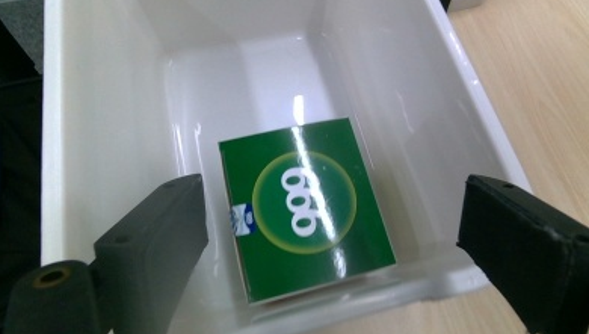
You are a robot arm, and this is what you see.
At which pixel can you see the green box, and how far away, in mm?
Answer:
(305, 207), 168 mm
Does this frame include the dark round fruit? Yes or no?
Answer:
no
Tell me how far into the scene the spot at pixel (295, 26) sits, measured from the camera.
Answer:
290 mm
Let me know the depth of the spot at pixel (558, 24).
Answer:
320 mm
